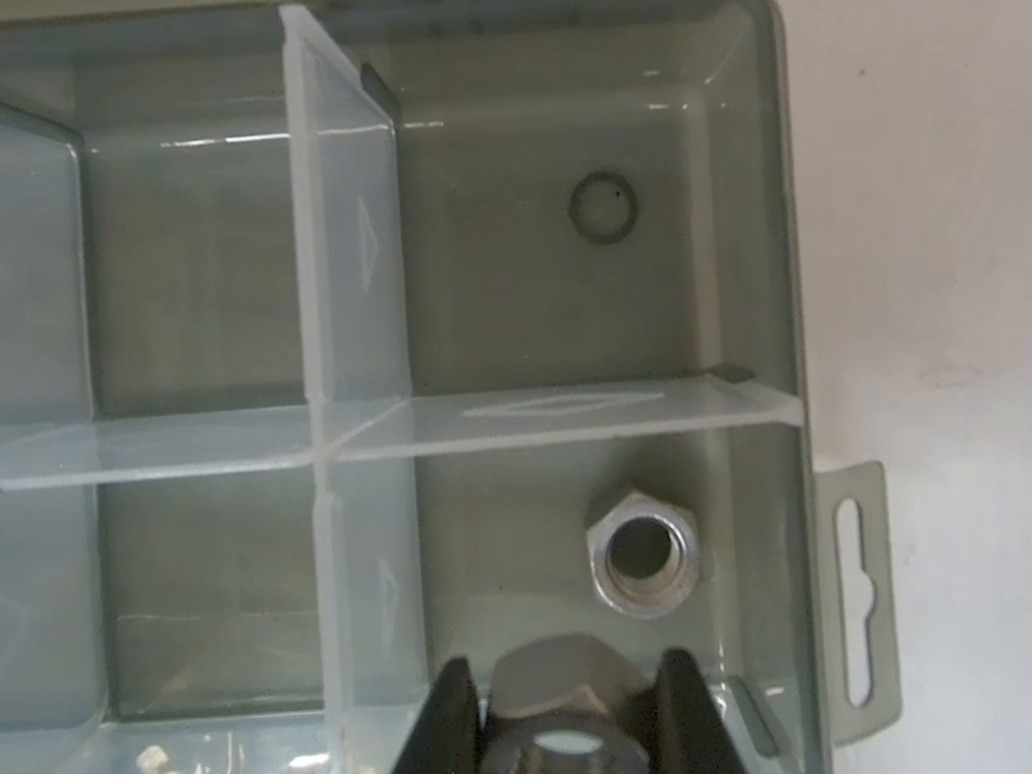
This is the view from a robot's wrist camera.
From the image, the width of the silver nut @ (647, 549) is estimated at one inch.
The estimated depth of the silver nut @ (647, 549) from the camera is six inches.
